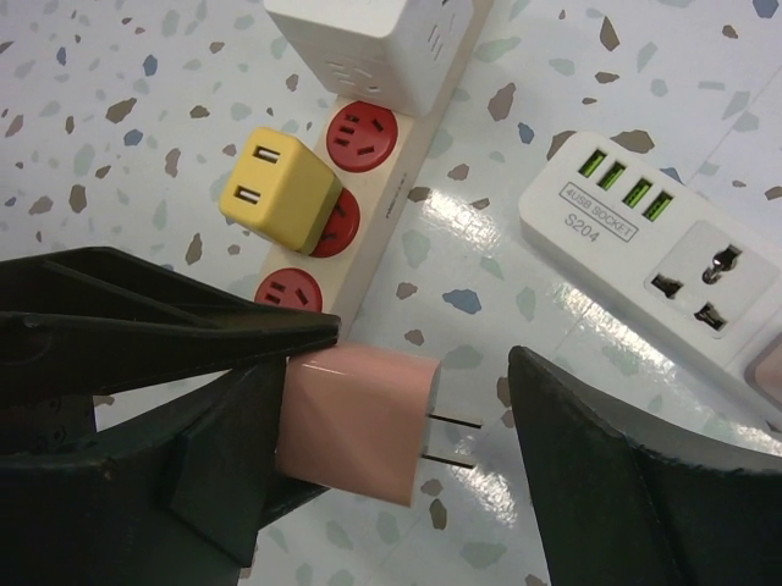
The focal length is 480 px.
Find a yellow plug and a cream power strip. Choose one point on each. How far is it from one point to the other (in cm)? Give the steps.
Yellow plug: at (281, 194), depth ≈ 18.8 cm
Cream power strip: at (657, 255), depth ≈ 18.6 cm
Offset across the image ≈ 14.9 cm
Depth offset = 18.8 - 18.6 = 0.2 cm
Distance = sqrt(offset across the image^2 + depth offset^2) = sqrt(14.9^2 + 0.2^2) = 14.9 cm
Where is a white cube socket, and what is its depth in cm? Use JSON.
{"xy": [384, 54], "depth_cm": 17.7}
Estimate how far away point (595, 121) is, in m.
0.229
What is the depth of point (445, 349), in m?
0.236
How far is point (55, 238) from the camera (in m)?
0.326
